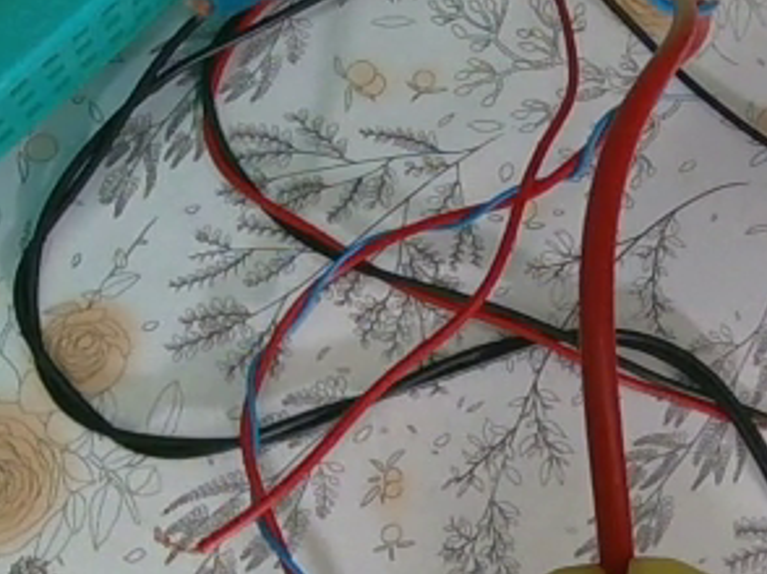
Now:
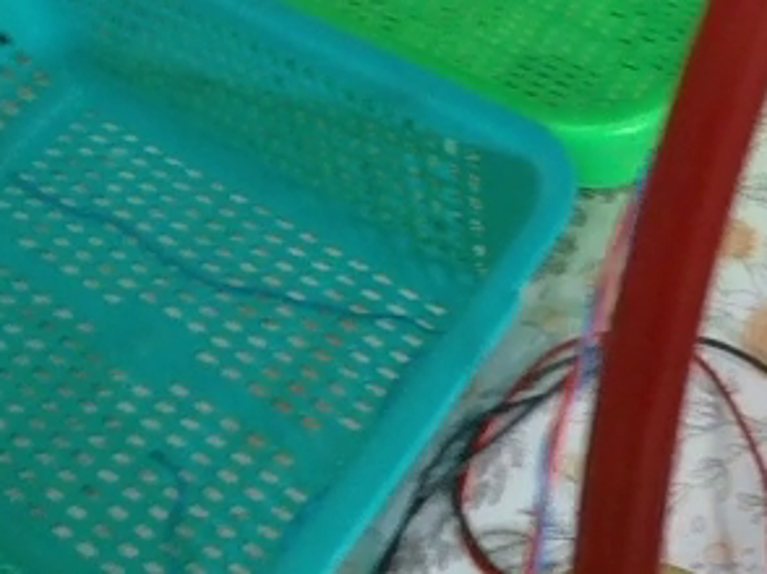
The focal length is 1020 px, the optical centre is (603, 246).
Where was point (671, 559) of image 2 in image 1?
[466, 205]
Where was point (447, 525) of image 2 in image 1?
[189, 115]
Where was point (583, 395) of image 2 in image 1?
out of view
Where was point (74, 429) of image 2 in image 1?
out of view
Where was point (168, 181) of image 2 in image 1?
out of view
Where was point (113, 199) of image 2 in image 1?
out of view
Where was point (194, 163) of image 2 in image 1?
out of view
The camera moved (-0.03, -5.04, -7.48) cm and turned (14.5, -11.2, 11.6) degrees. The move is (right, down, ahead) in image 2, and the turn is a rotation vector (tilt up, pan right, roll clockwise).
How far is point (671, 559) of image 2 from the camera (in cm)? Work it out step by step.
In image 1: (466, 205)
Lens distortion: small
Without the rotation = (466, 205) rotated by (-14.5, 11.2, -11.6) degrees = (686, 474)
Disparity in y = 474 - 559 = -85 px
Pixels from centre = 474 - 246 = 228 px
Depth = (focal length × move down - pixels from centre × move ahead) / disparity = (1020 × (-5.04) - 228 × (-7.48)) / (-85) = (-5140.8 - (-1705.44)) / (-85) = -3435.36 / (-85) = 40.4 cm
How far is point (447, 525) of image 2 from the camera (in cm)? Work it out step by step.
In image 1: (189, 115)
Lens distortion: small
Without the rotation = (189, 115) rotated by (-14.5, 11.2, -11.6) degrees = (413, 436)
Disparity in y = 436 - 525 = -89 px
Pixels from centre = 436 - 246 = 190 px
Depth = (focal length × move down - pixels from centre × move ahead) / disparity = (1020 × (-5.04) - 190 × (-7.48)) / (-89) = (-5140.8 - (-1421.2)) / (-89) = -3719.6 / (-89) = 41.8 cm
